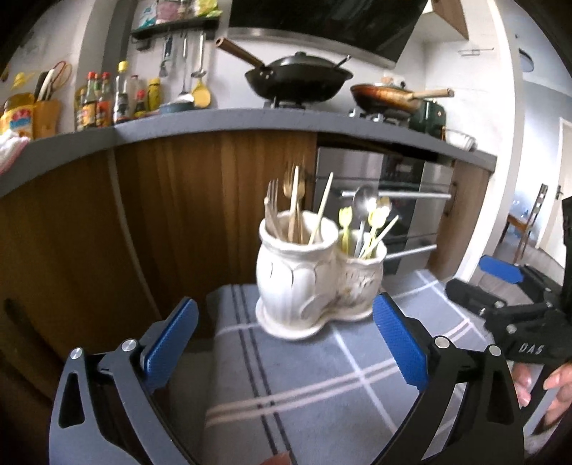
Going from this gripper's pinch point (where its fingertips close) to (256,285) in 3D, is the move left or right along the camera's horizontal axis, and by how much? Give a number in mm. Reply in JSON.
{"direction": "left", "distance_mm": 51}

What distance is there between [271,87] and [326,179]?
1.169ft

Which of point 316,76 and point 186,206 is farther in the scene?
point 316,76

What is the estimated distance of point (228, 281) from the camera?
1.944ft

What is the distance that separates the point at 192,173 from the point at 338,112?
88.3 cm

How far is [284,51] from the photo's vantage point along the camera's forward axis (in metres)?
0.77

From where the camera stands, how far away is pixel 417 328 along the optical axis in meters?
0.07

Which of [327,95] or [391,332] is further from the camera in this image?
[327,95]

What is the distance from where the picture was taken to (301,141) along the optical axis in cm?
46.7

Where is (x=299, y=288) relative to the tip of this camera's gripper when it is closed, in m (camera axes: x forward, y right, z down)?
(0.092, 0.014, 0.019)

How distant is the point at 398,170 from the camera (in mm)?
578

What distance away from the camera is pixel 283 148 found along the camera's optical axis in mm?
463

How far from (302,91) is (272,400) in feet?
2.48

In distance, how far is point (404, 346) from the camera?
73 millimetres

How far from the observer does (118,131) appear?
1.010 feet

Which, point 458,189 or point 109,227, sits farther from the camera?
point 458,189

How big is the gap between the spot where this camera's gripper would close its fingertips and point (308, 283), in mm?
95

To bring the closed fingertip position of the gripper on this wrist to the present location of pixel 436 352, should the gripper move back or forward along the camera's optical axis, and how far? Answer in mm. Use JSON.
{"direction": "back", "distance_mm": 72}

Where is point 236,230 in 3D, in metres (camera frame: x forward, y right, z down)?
(0.529, -0.121, -0.013)

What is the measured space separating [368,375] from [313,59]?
780mm

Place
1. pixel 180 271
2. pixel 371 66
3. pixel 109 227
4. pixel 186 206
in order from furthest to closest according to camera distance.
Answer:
pixel 371 66 > pixel 180 271 > pixel 186 206 > pixel 109 227

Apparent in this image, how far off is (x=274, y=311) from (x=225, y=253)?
1.080ft

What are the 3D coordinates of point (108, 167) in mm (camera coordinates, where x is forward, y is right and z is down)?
(340, -380, -147)

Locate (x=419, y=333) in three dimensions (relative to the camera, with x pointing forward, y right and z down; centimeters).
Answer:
(7.2, 5.5, 4.0)

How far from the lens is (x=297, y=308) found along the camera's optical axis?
0.23 m

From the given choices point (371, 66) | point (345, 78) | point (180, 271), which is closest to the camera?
point (180, 271)

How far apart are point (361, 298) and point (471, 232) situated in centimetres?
111.5
